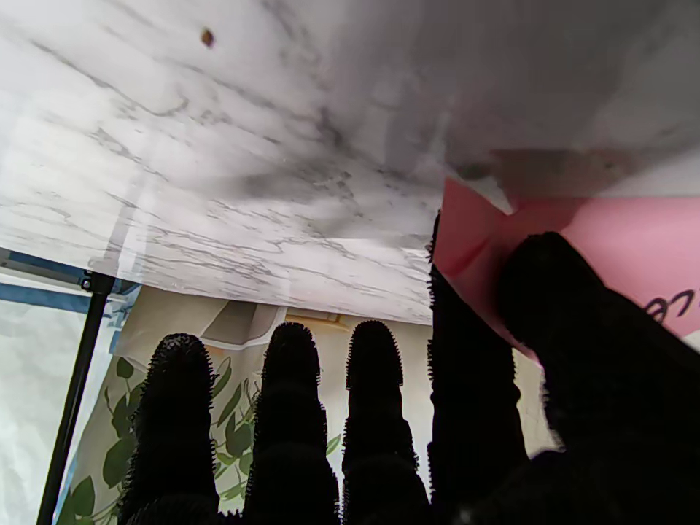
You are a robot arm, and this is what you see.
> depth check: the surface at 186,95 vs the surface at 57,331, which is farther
the surface at 57,331
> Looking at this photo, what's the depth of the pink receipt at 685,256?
9.8cm
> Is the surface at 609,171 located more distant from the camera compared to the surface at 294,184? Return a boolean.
false
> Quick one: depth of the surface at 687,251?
9.7cm
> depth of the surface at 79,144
12.6cm
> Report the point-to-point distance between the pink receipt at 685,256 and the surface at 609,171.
4.0cm
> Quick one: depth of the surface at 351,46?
6.4cm
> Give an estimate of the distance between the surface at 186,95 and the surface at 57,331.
187.9cm
